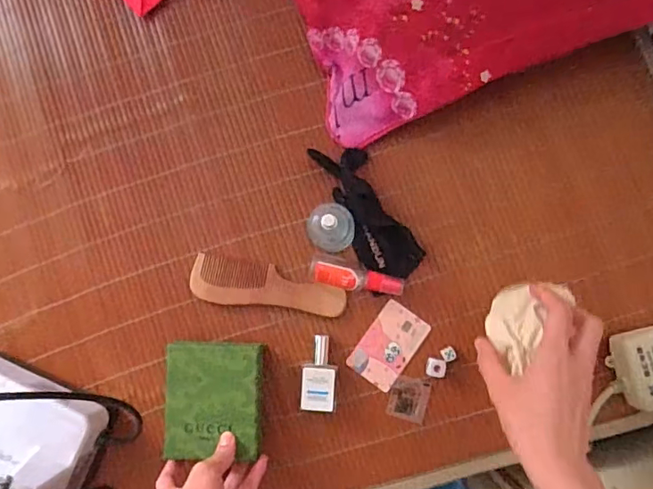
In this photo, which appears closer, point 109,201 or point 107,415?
point 107,415

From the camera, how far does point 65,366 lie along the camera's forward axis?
23.72 inches

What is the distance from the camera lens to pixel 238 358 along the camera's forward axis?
1.776 feet

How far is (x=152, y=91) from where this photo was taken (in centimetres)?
62.0

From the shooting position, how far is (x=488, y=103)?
58.8 centimetres

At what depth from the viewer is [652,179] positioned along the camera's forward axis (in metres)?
0.58

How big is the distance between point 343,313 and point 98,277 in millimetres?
286

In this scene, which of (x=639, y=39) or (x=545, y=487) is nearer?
(x=545, y=487)

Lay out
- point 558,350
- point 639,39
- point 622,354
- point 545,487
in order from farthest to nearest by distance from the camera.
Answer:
point 639,39
point 622,354
point 558,350
point 545,487

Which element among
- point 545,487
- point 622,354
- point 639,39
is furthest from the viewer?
point 639,39

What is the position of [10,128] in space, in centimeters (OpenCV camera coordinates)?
(-37.2, -13.7, 61.5)

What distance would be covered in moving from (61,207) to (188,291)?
182 millimetres

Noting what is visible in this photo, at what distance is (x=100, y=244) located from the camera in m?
0.61

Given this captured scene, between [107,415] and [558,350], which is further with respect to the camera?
[107,415]

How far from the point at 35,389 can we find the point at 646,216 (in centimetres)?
67.8

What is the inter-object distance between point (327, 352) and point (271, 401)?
85 millimetres

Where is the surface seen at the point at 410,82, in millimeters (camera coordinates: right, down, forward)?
(88, -168, 544)

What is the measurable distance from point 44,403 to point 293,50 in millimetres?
468

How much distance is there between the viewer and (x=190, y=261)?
595 millimetres

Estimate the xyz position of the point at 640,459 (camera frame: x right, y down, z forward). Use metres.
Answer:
(0.400, 0.273, 0.667)

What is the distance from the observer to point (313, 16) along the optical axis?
57.4cm

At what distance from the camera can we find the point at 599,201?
58.0 centimetres

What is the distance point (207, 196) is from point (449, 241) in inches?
11.00
